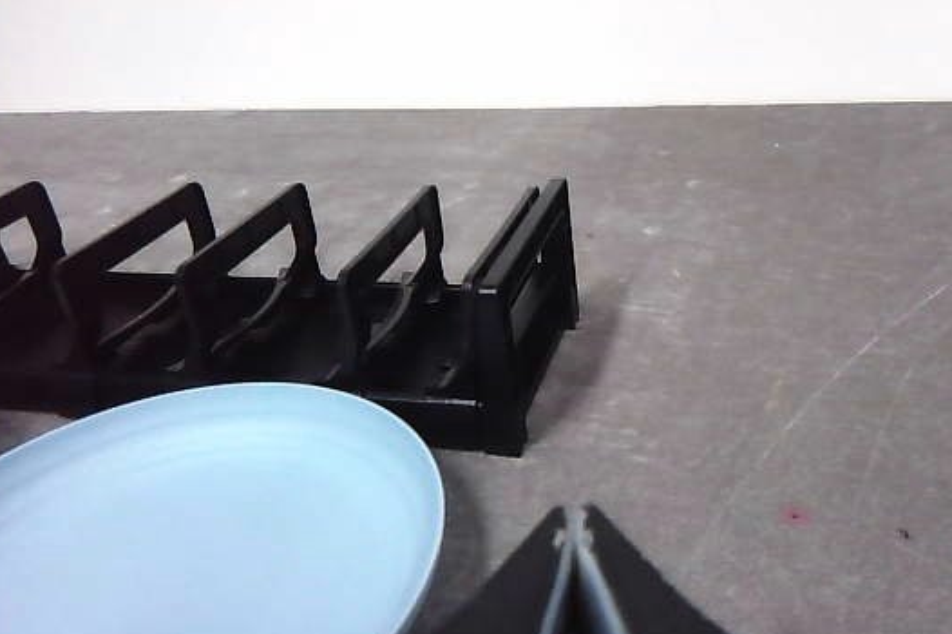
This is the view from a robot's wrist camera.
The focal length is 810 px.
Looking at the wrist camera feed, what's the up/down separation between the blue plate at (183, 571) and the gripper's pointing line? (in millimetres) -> I'd say 107 millimetres down.
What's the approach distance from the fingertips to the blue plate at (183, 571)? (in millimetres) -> The blue plate at (183, 571): 151 millimetres.
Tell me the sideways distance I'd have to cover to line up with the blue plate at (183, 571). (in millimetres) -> From here, 145 millimetres left.
